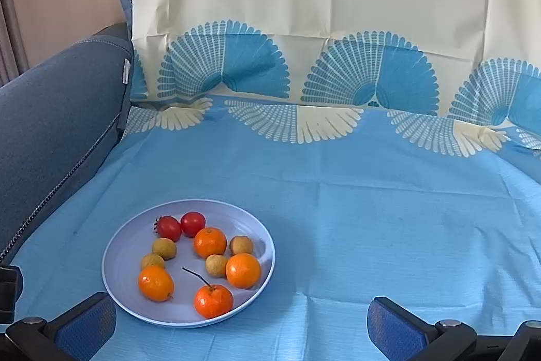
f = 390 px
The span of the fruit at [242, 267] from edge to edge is 3.6cm.
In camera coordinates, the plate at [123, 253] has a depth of 44.9cm.
